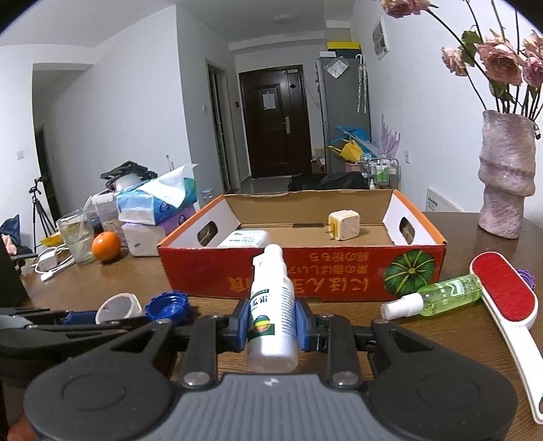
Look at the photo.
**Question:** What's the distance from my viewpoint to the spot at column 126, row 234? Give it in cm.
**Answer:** 41.3cm.

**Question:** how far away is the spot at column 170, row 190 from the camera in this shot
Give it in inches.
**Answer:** 16.7in.

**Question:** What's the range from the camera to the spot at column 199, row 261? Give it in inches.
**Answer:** 10.9in.

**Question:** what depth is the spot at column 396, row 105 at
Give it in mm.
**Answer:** 1552mm.

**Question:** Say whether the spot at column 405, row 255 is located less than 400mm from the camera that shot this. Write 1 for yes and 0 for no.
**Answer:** 1

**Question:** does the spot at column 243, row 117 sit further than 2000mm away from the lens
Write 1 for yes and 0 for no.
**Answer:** 1

